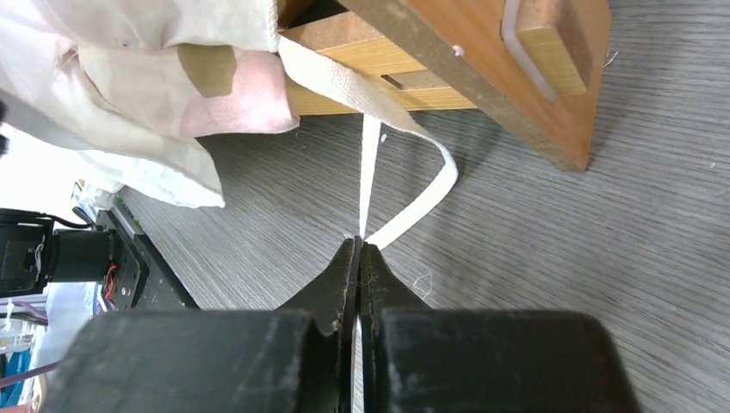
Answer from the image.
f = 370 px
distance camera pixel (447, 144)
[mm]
Approx. 187 millimetres.
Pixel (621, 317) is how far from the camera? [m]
Approx. 0.132 metres.
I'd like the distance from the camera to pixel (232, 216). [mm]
Approx. 310 millimetres.
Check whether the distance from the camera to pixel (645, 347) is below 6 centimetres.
No.
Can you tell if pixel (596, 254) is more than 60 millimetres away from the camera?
Yes.
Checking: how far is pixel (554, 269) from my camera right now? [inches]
Approx. 5.8 inches.
